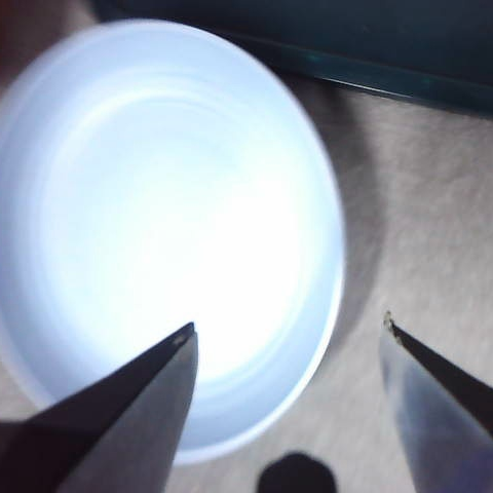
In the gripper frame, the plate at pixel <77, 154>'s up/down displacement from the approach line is 1.1 inches up.
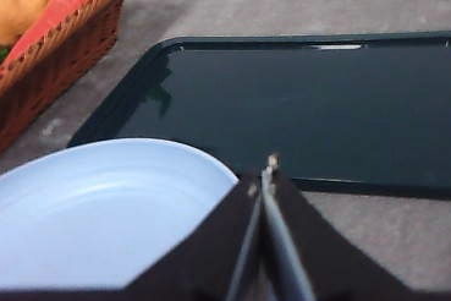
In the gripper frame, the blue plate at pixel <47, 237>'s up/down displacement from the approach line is 4.9 inches down.
